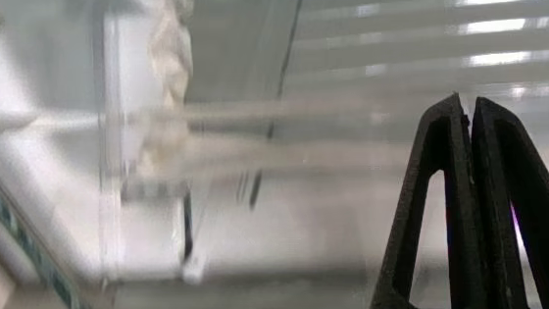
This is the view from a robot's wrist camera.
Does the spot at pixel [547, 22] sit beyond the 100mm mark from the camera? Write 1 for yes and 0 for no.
1
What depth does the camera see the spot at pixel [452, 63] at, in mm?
Roughly 236mm.
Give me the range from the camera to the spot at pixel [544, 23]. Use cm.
Close to 22.9cm.
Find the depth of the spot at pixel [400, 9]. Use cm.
It's about 24.2cm away.
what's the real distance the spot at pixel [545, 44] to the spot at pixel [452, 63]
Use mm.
37mm
